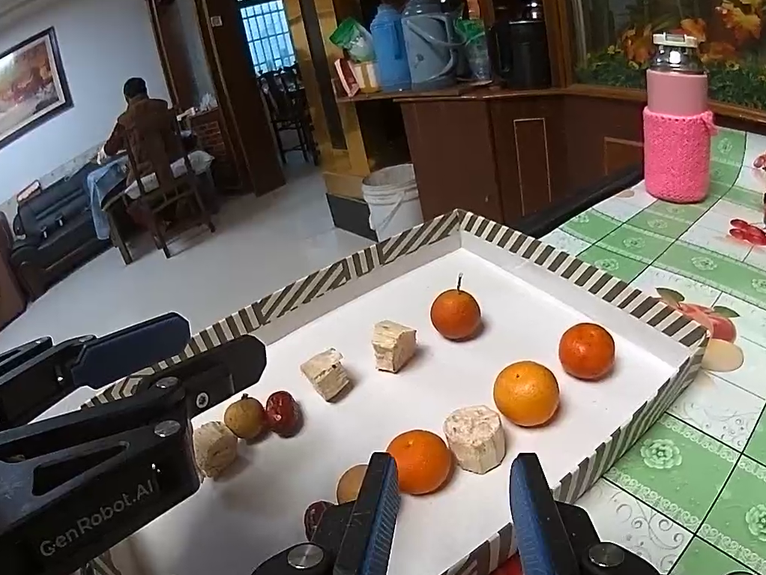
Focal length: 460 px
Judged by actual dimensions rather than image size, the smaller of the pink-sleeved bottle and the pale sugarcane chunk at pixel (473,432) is the pale sugarcane chunk.
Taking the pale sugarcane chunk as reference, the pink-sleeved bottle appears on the right side in the photo.
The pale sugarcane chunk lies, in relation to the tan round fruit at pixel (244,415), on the right side of it in the image.
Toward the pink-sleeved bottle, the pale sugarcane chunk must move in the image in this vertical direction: up.
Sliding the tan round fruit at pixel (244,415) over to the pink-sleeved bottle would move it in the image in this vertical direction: up.
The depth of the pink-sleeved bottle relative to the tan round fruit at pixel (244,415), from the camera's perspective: farther.
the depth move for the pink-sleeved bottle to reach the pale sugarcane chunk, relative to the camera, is closer
